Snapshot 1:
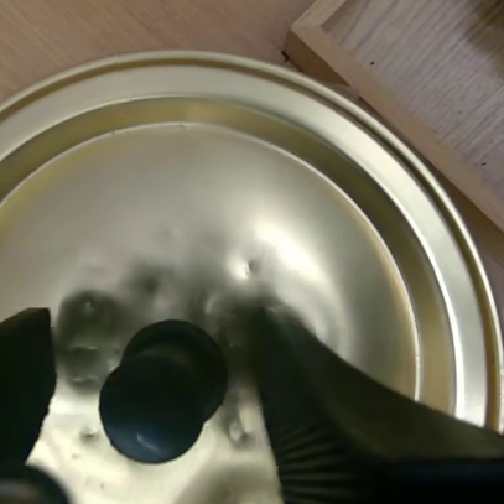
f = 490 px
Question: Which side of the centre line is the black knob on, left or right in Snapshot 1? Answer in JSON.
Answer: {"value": "left"}

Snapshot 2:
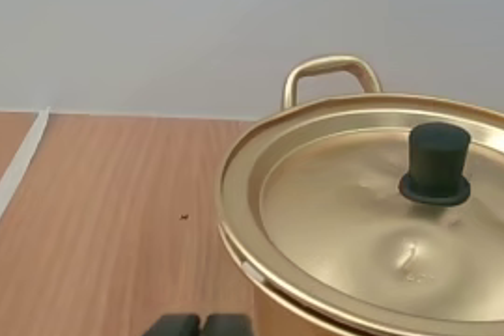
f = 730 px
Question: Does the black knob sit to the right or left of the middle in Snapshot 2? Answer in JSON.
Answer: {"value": "right"}

